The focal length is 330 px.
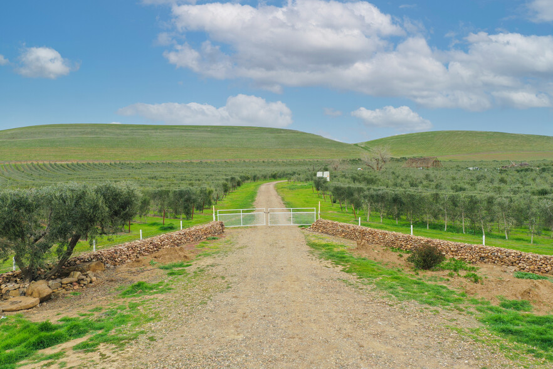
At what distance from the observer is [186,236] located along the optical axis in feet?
72.4

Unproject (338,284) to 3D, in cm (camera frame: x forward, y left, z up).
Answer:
(1338, -248, -402)

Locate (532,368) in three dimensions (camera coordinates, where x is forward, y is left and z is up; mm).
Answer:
(7273, -5594, -4019)

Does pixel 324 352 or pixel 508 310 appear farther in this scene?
pixel 508 310

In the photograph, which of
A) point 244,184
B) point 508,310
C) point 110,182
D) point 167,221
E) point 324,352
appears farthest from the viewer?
point 244,184

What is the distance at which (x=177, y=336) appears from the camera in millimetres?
9062

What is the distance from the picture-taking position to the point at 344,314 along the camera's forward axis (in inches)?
407

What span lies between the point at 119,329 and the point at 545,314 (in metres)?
12.6

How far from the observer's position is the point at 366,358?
779 centimetres

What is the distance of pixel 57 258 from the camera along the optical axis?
14.9 meters

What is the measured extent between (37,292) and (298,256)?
11.5 meters

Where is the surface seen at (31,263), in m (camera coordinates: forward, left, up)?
(13.21, 9.74, -3.12)

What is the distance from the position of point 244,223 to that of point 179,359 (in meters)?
20.1

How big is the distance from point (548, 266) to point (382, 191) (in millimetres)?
14704

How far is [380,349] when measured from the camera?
8.21 metres

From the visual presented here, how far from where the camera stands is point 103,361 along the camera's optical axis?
7.77 m

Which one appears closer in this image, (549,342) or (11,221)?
(549,342)

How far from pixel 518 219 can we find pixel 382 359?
67.4ft

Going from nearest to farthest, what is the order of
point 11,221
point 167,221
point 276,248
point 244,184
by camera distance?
1. point 11,221
2. point 276,248
3. point 167,221
4. point 244,184

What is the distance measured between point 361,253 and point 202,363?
12.8m

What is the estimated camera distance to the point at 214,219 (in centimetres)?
2669

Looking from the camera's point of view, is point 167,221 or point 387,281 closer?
point 387,281

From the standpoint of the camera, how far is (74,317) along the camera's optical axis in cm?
1058
